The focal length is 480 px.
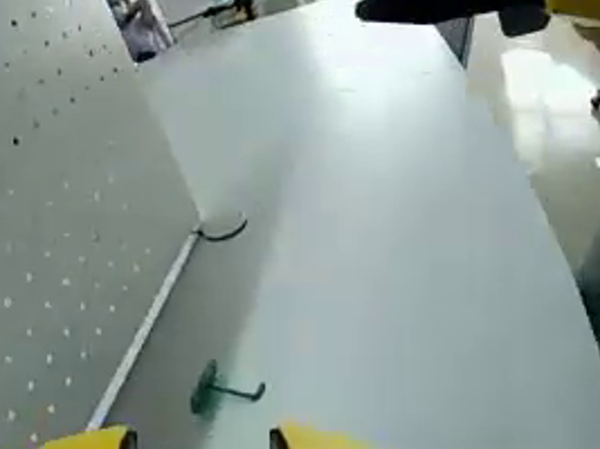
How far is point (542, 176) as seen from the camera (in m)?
1.71

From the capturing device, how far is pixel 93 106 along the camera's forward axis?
1.191 feet

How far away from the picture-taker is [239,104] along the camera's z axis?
35.10 inches

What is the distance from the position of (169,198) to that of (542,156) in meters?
1.82

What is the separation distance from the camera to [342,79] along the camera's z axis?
0.84 meters

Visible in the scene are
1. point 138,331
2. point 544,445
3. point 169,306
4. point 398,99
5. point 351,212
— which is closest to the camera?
point 544,445

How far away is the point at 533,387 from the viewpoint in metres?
0.26

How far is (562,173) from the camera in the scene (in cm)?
168.4

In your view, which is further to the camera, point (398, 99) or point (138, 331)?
point (398, 99)

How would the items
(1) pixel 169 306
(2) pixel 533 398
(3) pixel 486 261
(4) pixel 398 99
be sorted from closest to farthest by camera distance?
1. (2) pixel 533 398
2. (3) pixel 486 261
3. (1) pixel 169 306
4. (4) pixel 398 99

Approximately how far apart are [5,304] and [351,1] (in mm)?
1650

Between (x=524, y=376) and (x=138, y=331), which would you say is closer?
(x=524, y=376)

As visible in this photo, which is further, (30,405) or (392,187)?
(392,187)

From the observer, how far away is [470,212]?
0.42 m

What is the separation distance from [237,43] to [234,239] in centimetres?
117.2

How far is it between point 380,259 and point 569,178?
1.62 meters

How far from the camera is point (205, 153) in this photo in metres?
0.72

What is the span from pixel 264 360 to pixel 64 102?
250 mm

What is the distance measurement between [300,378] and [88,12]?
35.5 cm

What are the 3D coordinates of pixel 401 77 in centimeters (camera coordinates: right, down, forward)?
(17.8, -24.3, 76.7)

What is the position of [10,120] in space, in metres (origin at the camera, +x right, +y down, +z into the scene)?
(-0.190, -0.070, 0.269)

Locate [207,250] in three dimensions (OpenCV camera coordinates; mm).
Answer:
(-95, 27, 488)

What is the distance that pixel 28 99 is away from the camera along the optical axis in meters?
0.29
